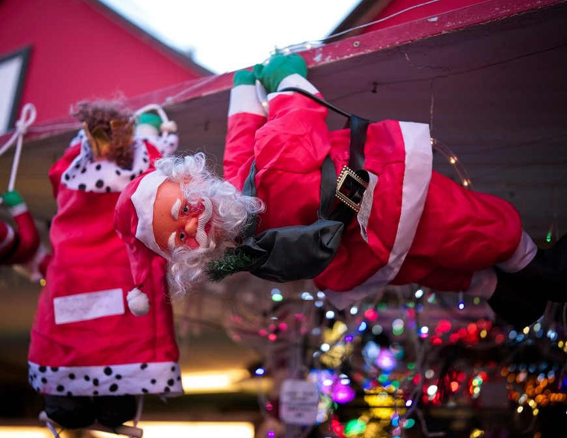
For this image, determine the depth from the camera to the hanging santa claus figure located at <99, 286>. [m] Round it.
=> 1.47 metres
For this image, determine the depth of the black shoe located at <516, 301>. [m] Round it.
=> 1.39 metres
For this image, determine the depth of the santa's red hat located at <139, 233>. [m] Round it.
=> 1.29 metres
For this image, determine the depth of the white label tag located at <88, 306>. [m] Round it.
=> 1.47 metres
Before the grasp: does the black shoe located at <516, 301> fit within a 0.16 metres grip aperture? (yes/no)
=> Yes
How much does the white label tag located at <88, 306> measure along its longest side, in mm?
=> 117 millimetres
